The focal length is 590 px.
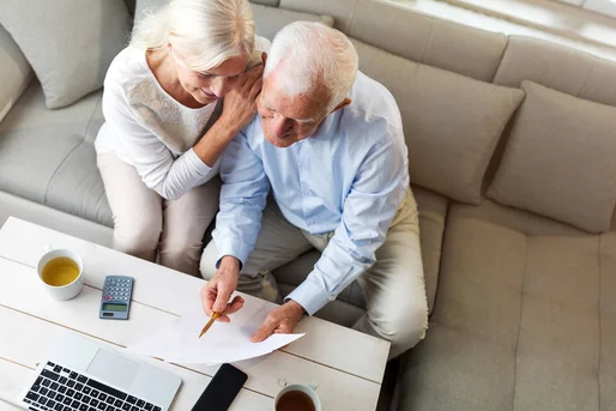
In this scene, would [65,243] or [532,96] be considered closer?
[65,243]

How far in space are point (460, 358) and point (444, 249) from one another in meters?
0.39

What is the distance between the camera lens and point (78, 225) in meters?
1.82

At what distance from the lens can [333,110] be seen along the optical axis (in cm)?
129

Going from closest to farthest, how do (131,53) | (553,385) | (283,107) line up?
1. (283,107)
2. (131,53)
3. (553,385)

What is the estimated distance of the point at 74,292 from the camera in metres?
1.37

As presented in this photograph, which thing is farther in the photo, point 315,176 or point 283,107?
point 315,176

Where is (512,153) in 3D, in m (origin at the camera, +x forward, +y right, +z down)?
(1.96, 0.67, -0.17)

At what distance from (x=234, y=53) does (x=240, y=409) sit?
2.57ft

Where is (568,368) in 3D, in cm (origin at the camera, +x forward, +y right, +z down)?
(175, 77, 48)

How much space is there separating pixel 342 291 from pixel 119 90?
0.86m

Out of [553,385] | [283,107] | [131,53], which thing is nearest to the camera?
[283,107]

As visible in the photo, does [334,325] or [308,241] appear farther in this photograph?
[308,241]

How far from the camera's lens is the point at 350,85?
123 cm

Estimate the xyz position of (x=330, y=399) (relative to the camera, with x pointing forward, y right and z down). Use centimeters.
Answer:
(136, 5, 45)

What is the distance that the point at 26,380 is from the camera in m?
1.26

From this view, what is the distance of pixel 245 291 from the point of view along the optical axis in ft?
5.68

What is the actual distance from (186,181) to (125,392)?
0.58 metres

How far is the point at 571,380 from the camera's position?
5.68 feet

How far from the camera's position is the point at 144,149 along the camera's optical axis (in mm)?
1572

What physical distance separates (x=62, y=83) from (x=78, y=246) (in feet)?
2.14

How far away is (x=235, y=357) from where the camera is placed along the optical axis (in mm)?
1312

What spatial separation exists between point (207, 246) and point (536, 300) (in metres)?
1.05
